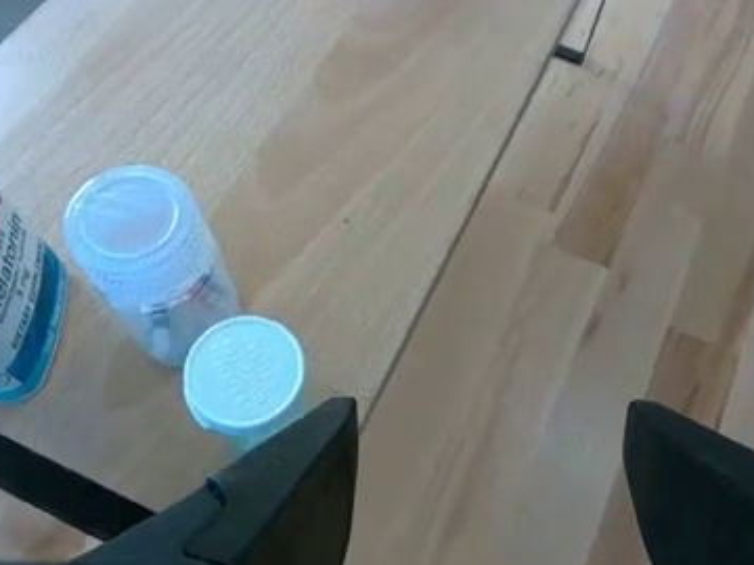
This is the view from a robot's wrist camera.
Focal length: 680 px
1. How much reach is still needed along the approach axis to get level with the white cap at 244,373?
38 mm
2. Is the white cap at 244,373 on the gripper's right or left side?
left
